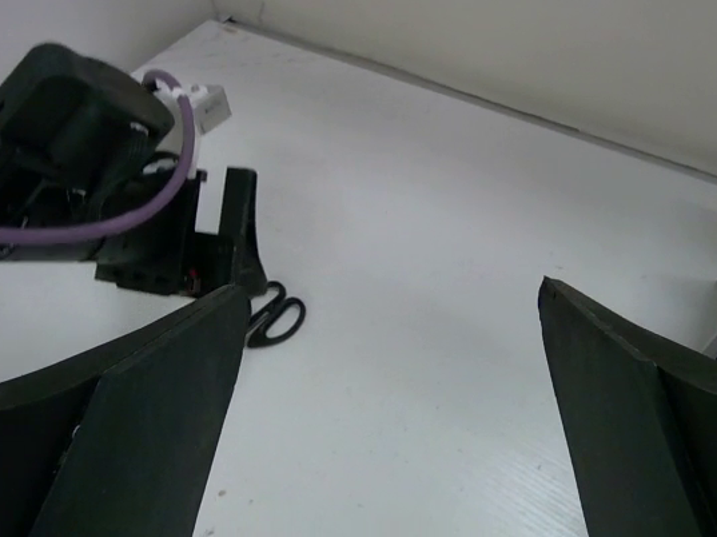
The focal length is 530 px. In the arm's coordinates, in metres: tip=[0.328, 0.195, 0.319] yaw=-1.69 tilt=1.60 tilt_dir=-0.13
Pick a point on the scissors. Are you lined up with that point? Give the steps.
Scissors: at (277, 307)
Spot straight below the gripper: (440, 532)
Gap right in the image ~ -0.143 m
Gap up in the image ~ 0.187 m
Image right, in the arm's axes = (cos(yaw), sin(yaw)) = (cos(-1.69), sin(-1.69)) = (-0.119, -0.993)
Image up, in the arm's axes = (-sin(yaw), cos(yaw)) = (0.993, -0.119)
Move = gap right * image right + gap up * image up = -0.143 * (-0.119, -0.993) + 0.187 * (0.993, -0.119) = (0.203, 0.120) m
Target = tip + move = (0.328, 0.195) + (0.203, 0.120) = (0.531, 0.315) m
Length of the move = sqrt(0.203**2 + 0.120**2) = 0.236 m
Lined up (within 0.02 m)? 0.236 >= 0.02, so no
